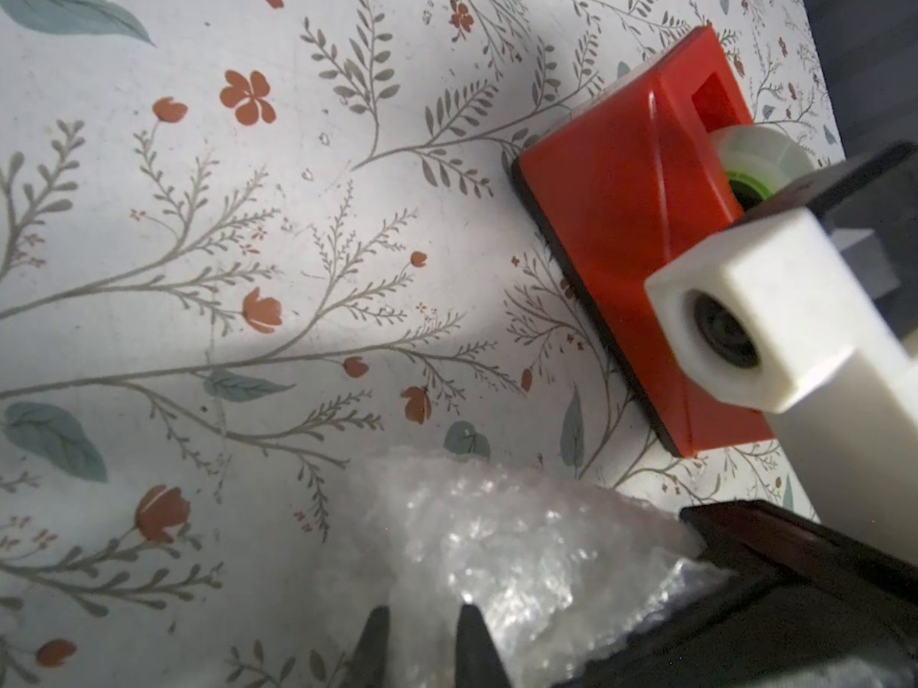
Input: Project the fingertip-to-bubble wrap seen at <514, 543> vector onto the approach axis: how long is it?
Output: 1.4 centimeters
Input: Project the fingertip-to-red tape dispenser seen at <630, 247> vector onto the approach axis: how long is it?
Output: 12.4 centimeters
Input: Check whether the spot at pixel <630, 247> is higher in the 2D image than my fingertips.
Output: yes
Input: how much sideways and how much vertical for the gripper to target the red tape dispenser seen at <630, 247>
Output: 7.9 centimeters to the right, then 3.3 centimeters up
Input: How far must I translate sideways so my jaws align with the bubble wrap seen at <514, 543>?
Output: 1.9 centimeters to the right
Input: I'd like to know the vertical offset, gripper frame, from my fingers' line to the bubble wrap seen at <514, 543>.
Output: 0.7 centimeters up
